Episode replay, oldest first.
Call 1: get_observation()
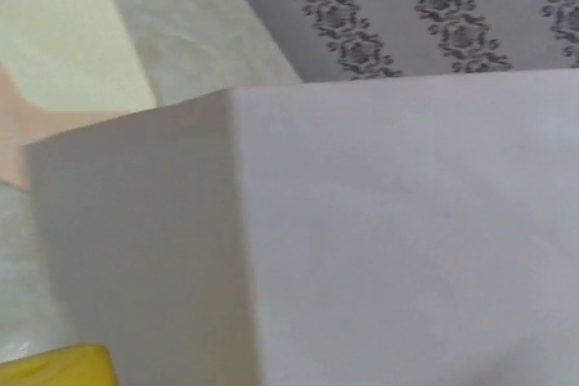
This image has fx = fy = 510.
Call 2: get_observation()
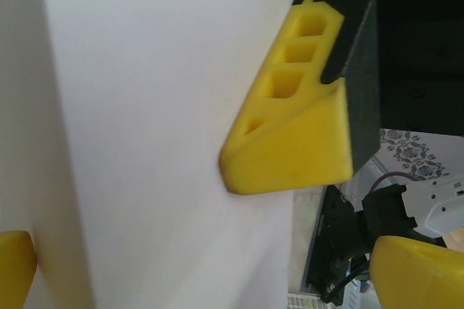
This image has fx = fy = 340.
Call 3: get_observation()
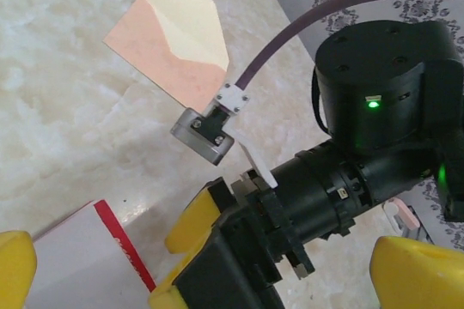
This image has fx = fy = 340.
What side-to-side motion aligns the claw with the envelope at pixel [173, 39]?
Left: 41 mm.

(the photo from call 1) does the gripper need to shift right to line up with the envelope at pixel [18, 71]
No.

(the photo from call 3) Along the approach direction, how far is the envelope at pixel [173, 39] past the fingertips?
392 mm.

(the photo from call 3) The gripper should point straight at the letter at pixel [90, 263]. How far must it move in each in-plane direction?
Left: 91 mm, down: 147 mm.

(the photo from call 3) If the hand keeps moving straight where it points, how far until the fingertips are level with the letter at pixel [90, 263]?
127 mm.

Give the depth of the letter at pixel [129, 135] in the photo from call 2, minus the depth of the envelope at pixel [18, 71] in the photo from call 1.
-251 mm.

